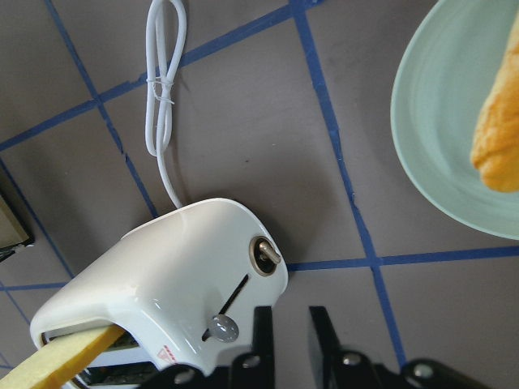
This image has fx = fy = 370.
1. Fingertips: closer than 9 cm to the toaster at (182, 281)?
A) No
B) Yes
A) No
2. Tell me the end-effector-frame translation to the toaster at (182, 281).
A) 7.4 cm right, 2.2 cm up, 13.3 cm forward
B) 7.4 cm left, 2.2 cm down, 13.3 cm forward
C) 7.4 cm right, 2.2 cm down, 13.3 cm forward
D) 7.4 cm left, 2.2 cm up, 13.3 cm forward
B) 7.4 cm left, 2.2 cm down, 13.3 cm forward
